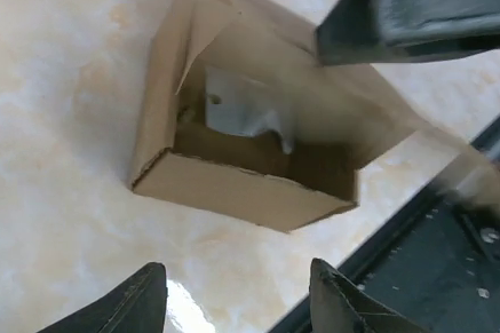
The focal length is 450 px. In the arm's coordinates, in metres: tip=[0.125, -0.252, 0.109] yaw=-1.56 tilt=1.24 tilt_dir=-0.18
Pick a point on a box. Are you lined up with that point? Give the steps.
Box: at (190, 165)
Spot straight below the gripper: (144, 304)
Offset right in the picture ~ 0.003 m
Offset up in the picture ~ 0.060 m
Picture right, in the arm's axes = (cos(yaw), sin(yaw)) = (cos(-1.56), sin(-1.56)) = (0.011, -1.000)
Picture up, in the arm's axes = (-sin(yaw), cos(yaw)) = (1.000, 0.011)
Move = offset right * picture right + offset up * picture up = 0.003 * (0.011, -1.000) + 0.060 * (1.000, 0.011) = (0.060, -0.002) m
Target = tip + move = (0.125, -0.252) + (0.060, -0.002) = (0.185, -0.254) m
Distance to move = sqrt(0.060**2 + (-0.002)**2) = 0.060 m
Lined up (within 0.02 m)? 0.060 >= 0.02, so no
